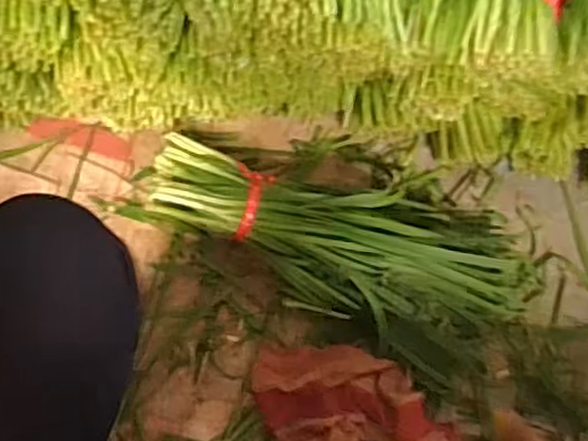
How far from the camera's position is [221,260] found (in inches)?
33.04

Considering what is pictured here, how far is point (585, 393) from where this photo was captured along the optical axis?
3.049 feet

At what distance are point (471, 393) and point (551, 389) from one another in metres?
0.107

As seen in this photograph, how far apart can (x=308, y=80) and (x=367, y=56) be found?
0.273 feet

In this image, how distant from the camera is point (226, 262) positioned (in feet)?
2.755

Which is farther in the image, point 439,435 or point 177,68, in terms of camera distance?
point 439,435

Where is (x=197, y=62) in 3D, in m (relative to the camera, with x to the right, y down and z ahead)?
(-0.099, -0.162, 0.715)

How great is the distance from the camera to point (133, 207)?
818 mm

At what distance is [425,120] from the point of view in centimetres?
87.0

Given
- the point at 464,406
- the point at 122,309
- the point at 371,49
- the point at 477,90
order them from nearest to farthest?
the point at 122,309, the point at 371,49, the point at 477,90, the point at 464,406

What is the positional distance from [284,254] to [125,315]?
382mm

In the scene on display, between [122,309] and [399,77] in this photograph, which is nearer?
[122,309]

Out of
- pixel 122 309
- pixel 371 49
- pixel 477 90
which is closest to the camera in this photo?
pixel 122 309

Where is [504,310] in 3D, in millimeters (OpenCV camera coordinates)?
(249, 107, 865)

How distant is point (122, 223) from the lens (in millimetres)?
814

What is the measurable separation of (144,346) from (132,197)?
17.8 centimetres

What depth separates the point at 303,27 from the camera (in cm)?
68.7

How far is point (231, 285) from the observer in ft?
2.754

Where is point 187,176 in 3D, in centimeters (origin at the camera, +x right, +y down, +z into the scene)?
(-11.9, -4.9, 77.2)

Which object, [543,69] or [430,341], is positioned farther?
[430,341]

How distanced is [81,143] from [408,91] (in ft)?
1.262

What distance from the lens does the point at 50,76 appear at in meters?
0.696

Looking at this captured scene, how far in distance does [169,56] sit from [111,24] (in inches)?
3.11
